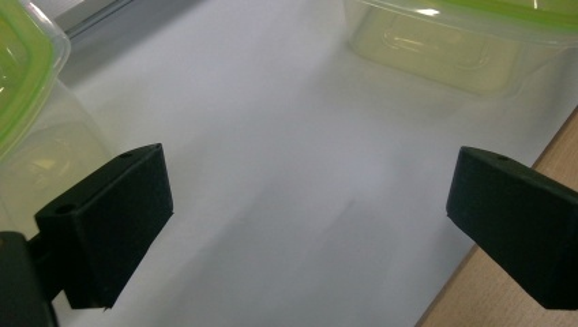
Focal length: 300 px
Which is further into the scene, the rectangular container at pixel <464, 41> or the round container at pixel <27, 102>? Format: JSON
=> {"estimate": "rectangular container"}
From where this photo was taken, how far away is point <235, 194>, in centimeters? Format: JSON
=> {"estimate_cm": 13.3}
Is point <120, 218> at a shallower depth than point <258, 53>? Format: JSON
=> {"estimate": true}
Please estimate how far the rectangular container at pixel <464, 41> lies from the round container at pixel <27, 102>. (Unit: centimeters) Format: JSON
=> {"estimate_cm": 19.5}
